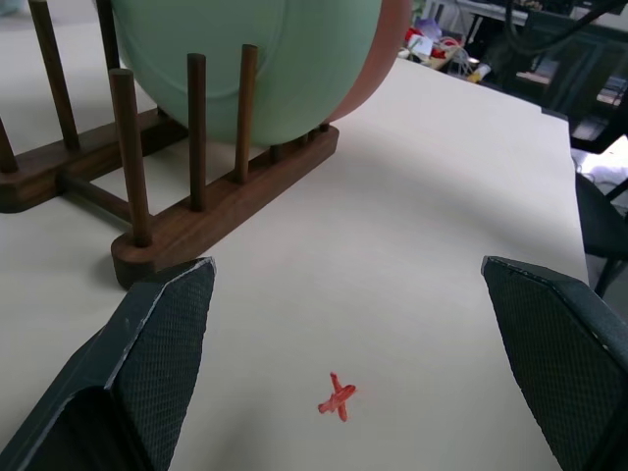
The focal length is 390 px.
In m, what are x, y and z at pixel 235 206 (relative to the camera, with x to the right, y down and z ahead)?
(-0.045, -0.017, 0.222)

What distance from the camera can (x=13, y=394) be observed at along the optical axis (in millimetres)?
133

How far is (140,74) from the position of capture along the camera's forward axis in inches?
9.39

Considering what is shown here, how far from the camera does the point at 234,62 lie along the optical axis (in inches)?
8.01

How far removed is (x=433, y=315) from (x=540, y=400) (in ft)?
0.416

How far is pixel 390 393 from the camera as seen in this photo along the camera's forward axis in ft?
0.529

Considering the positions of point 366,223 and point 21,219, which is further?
point 366,223

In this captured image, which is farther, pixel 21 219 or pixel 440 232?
pixel 440 232

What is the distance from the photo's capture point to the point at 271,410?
14.6 centimetres

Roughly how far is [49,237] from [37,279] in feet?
0.098

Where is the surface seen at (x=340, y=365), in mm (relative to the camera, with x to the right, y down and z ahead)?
(11, 56, 168)

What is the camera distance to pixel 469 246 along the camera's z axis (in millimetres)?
258

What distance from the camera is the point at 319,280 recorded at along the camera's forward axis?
207 millimetres

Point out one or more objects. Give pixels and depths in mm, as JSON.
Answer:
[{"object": "small red cross", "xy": [336, 397], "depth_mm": 156}, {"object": "rack", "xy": [211, 224], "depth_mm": 206}]

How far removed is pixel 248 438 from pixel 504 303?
0.325ft

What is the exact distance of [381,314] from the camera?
0.196 metres

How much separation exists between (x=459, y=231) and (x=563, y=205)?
0.443 ft
